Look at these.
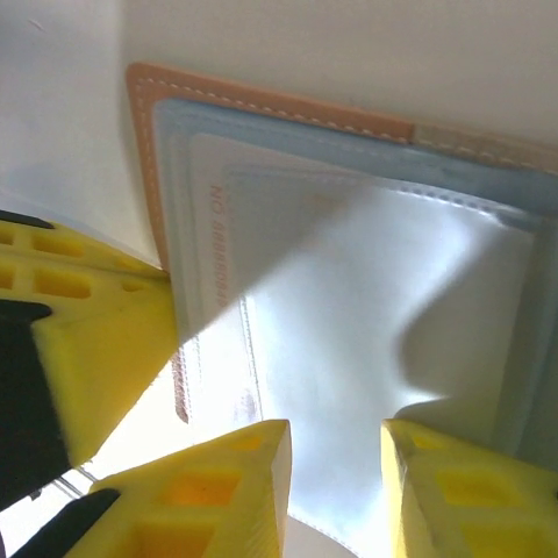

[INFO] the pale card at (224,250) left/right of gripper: left
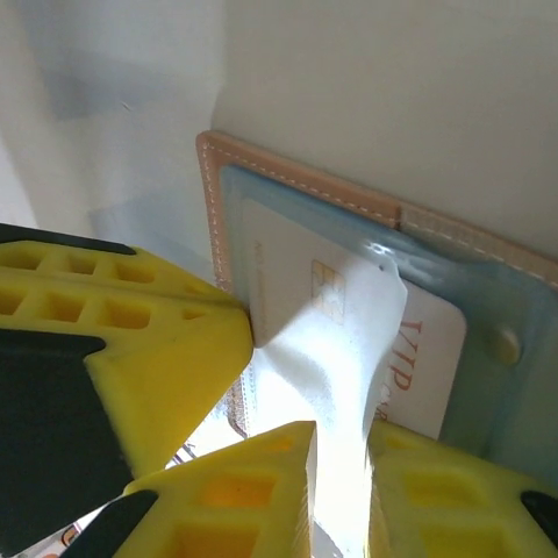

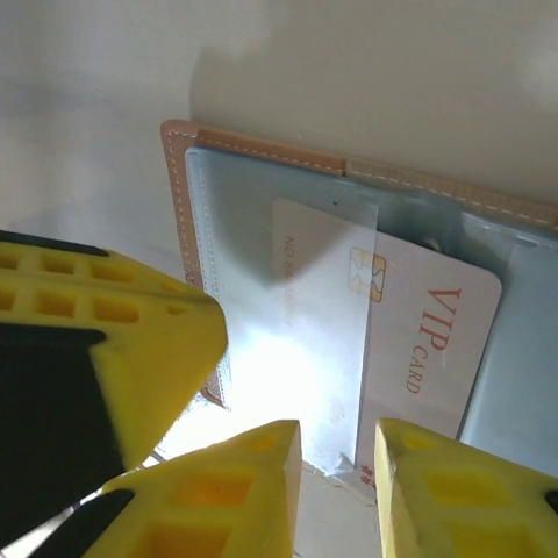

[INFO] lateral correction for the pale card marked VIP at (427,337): 2 cm right
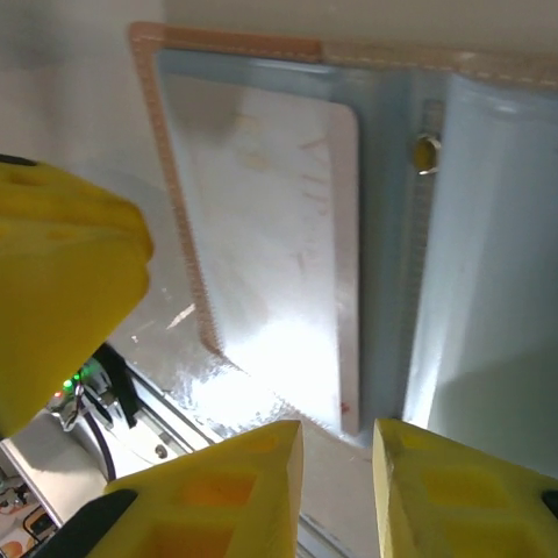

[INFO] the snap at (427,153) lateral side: right
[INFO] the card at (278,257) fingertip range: 4 cm
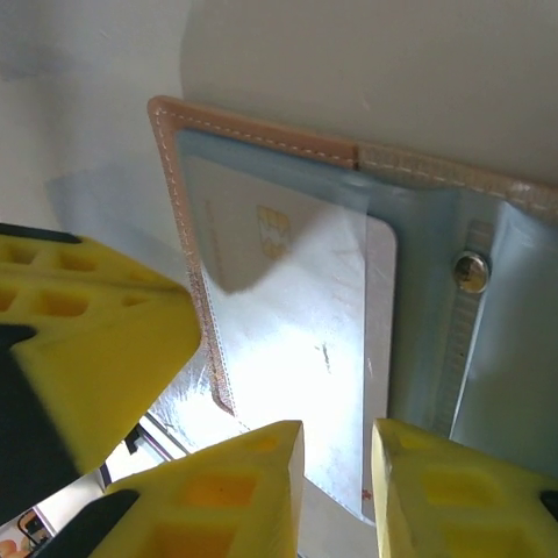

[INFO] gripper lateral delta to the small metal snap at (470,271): 2 cm right
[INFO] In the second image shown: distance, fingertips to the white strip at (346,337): 2 cm
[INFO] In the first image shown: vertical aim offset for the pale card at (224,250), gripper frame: 4 cm up
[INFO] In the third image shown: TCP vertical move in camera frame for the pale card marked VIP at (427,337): up
